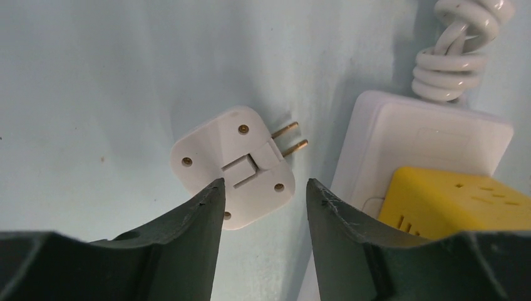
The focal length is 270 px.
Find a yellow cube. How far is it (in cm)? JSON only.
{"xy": [441, 202], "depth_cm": 10.8}
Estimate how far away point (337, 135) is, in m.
0.162
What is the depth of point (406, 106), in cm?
12.7
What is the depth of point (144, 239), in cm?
6.7
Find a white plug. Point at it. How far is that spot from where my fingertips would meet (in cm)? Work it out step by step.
Where the fingertips would meet: pixel (264, 185), depth ≈ 14.9 cm
White plug: pixel (229, 150), depth ≈ 14.2 cm
Ahead = object depth − fingertip depth = 14.2 − 14.9 = -0.7 cm
Right of the fingertips ≈ -1.8 cm
Down from the fingertips ≈ -1.9 cm
Total distance = √(ahead² + right² + down²) = √((-0.7)² + (-1.8)² + (-1.9)²) = 2.7 cm
